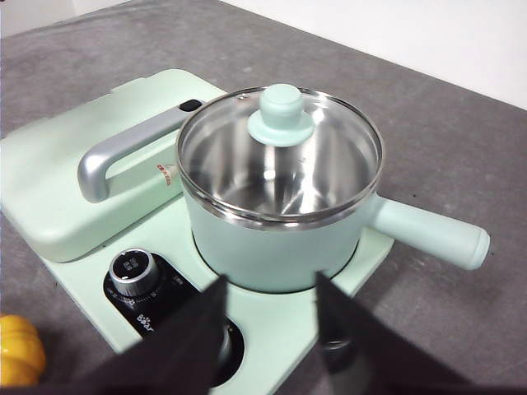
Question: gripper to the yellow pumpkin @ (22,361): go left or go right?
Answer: left

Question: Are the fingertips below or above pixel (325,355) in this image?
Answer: above

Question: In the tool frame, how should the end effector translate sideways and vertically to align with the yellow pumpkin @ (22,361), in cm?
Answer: left by 18.0 cm; down by 13.7 cm

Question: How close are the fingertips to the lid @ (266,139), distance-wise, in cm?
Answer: ~15.5 cm

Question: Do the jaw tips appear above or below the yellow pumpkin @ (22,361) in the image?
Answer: above

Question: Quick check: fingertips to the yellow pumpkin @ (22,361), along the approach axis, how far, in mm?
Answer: ~103 mm

